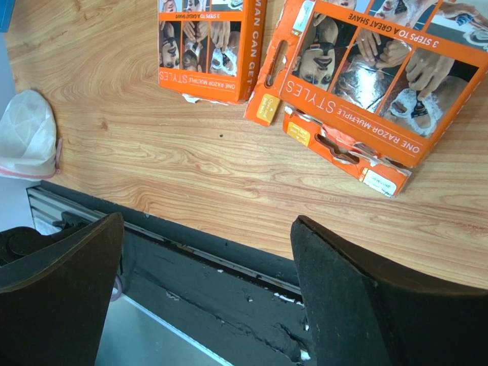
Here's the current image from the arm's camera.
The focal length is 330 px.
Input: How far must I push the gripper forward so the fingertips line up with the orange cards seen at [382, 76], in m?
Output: The remaining forward travel before the fingers are even with the orange cards seen at [382, 76] is 0.081 meters.
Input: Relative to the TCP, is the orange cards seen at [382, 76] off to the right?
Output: Yes.
